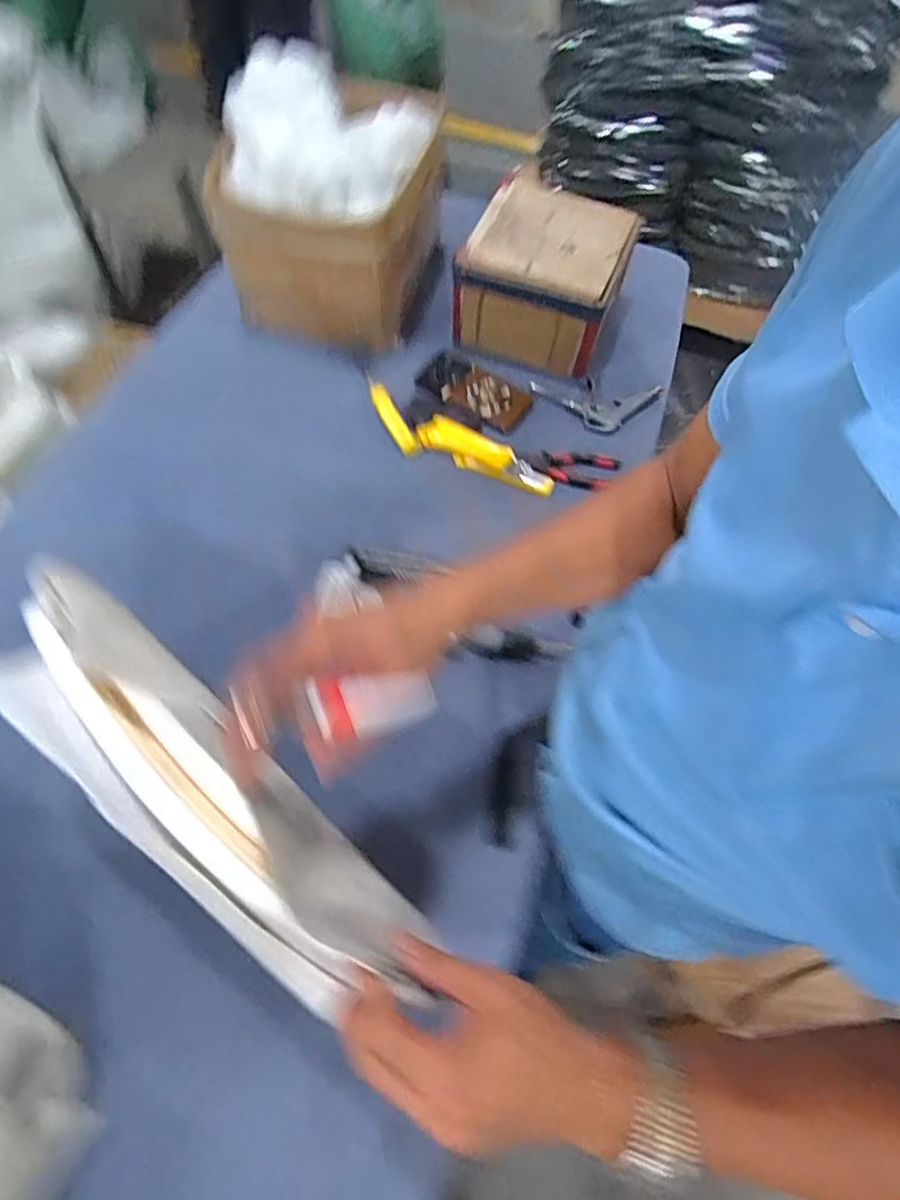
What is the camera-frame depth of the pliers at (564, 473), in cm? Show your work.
Opposite edges: (518, 461), (620, 469)
Actual size parallel to the image plane ≈ 13.5 cm
Size in pixels = √((620 - 518)² + (469 - 461)²) = 102 px
Focal length ≈ 570 px
Distance from the camera = focal length × actual size / size in pixels = 570 × 13.5 / 102 = 75.4 cm
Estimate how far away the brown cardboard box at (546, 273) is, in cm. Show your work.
Opposite edges: (534, 168), (463, 347)
Actual size parallel to the image plane ≈ 28.1 cm
Size in pixels = √((534 - 463)² + (347 - 168)²) = 193 px
Distance from the camera = focal length × actual size / size in pixels = 570 × 28.1 / 193 = 83.0 cm
